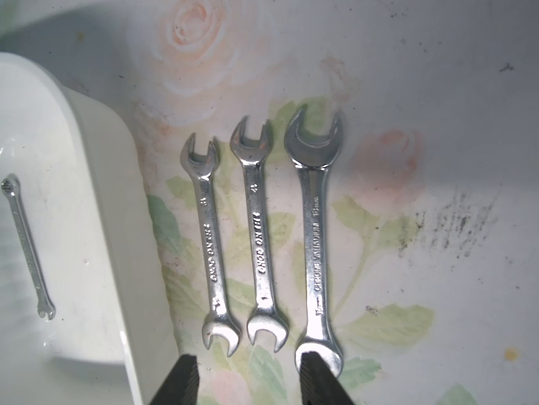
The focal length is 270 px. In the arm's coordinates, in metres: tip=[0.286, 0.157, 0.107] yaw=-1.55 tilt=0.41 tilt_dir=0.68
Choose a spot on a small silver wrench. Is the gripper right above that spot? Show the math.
Small silver wrench: at (11, 188)
Where the gripper would land: (277, 267)
Offset right in the picture: about -0.232 m
Offset up in the picture: about 0.047 m
Picture right, in the arm's axes = (cos(yaw), sin(yaw)) = (cos(-1.55), sin(-1.55)) = (0.021, -1.000)
Picture up, in the arm's axes = (-sin(yaw), cos(yaw)) = (1.000, 0.021)
Move = offset right * picture right + offset up * picture up = -0.232 * (0.021, -1.000) + 0.047 * (1.000, 0.021) = (0.042, 0.233) m
Goal = tip + move = (0.286, 0.157) + (0.042, 0.233) = (0.328, 0.390) m
Distance to move = sqrt(0.042^2 + 0.233^2) = 0.237 m
Lined up (within 0.02 m)? 0.237 >= 0.02, so no
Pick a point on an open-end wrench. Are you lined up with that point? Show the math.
Open-end wrench: at (313, 156)
Where the gripper would land: (277, 267)
Offset right in the picture: about 0.020 m
Offset up in the picture: about 0.072 m
Picture right, in the arm's axes = (cos(yaw), sin(yaw)) = (cos(-1.55), sin(-1.55)) = (0.021, -1.000)
Picture up, in the arm's axes = (-sin(yaw), cos(yaw)) = (1.000, 0.021)
Move = offset right * picture right + offset up * picture up = 0.020 * (0.021, -1.000) + 0.072 * (1.000, 0.021) = (0.072, -0.018) m
Goal = tip + move = (0.286, 0.157) + (0.072, -0.018) = (0.358, 0.139) m
Distance to move = sqrt(0.072^2 + (-0.018)^2) = 0.074 m
Lined up (within 0.02 m)? 0.074 >= 0.02, so no
